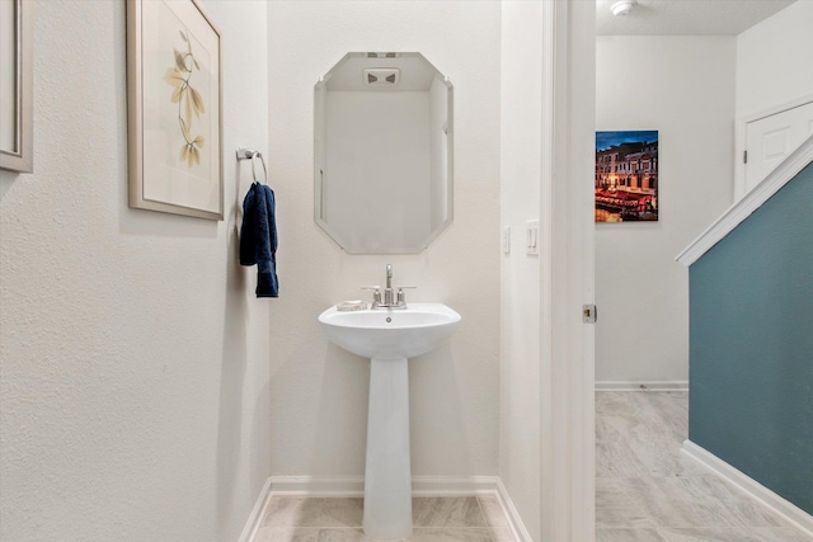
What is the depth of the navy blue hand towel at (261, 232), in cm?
150.0
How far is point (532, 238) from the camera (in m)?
1.458
